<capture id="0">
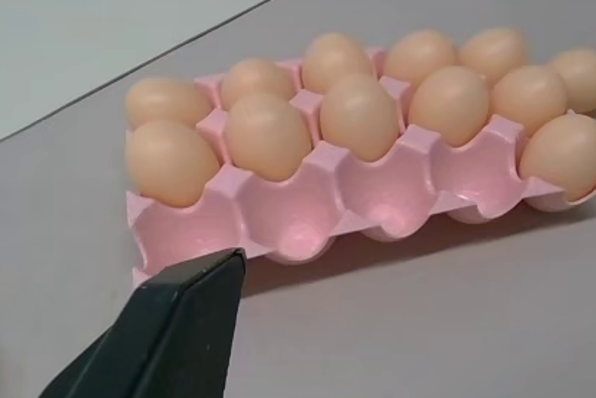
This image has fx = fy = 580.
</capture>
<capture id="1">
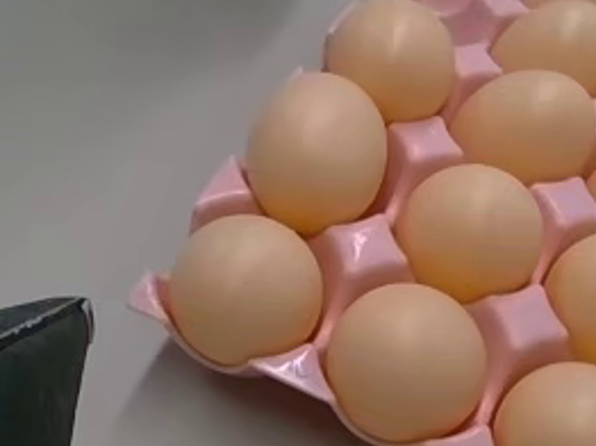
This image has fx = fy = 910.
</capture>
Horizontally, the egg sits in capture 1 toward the right.
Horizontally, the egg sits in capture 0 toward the left.
